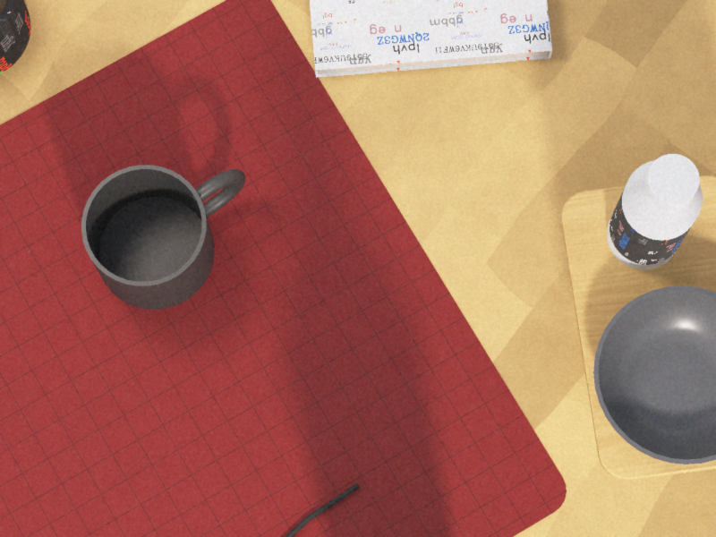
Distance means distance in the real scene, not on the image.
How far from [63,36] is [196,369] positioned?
26.4 centimetres

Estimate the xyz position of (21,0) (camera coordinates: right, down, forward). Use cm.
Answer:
(-23.6, -18.8, 144.0)

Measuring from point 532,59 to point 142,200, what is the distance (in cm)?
29.6

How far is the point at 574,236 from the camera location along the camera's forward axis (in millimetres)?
1324

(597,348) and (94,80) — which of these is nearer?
(597,348)

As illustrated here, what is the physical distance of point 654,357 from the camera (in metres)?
1.302

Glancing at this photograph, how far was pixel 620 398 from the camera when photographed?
128.9 cm

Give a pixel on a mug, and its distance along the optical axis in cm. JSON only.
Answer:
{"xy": [154, 233], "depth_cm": 144.7}

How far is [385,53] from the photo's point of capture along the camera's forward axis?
4.798 feet

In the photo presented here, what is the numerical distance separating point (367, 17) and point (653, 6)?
0.208 metres

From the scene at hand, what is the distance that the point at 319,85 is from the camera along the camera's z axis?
1.475m

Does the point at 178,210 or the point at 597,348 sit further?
the point at 178,210

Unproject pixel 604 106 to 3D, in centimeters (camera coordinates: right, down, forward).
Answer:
(17.6, -11.6, 147.2)

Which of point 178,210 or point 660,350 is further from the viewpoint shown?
point 178,210

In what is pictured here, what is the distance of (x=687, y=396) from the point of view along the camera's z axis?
1296 millimetres

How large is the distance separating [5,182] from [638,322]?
46.7 cm

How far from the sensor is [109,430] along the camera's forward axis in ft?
4.658

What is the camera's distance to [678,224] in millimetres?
1221

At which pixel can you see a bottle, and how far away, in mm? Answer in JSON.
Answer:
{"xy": [655, 212], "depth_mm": 1212}
